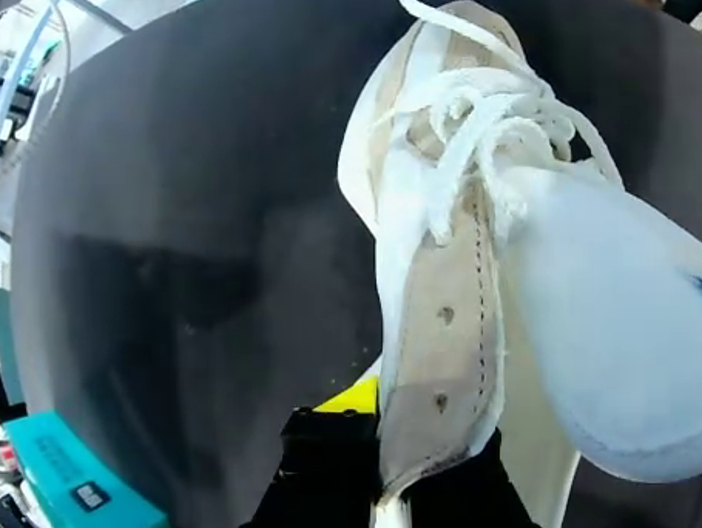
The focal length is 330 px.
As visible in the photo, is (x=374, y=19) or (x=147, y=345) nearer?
(x=374, y=19)

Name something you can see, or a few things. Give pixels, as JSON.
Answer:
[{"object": "white laced shoe", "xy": [520, 227]}]

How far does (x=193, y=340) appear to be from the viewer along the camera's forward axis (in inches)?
9.84

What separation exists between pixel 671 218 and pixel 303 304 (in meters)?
0.274

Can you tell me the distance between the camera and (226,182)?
0.786 ft

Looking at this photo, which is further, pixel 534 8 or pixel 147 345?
pixel 147 345

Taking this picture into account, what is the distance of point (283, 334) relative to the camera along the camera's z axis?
0.225 metres

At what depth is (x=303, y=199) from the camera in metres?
0.220

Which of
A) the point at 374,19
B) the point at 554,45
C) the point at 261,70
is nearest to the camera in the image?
the point at 554,45

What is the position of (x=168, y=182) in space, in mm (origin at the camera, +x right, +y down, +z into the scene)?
(-169, -71, 260)

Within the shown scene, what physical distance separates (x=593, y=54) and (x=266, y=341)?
0.332m

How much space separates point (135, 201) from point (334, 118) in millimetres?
221

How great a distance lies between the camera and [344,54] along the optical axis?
0.698 feet

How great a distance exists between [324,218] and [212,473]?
268mm

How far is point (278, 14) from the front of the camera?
0.232 meters

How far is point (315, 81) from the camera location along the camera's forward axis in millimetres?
219

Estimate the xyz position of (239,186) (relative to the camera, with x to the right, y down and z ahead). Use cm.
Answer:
(-8.6, -5.8, 23.6)

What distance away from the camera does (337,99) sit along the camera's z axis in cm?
21.4
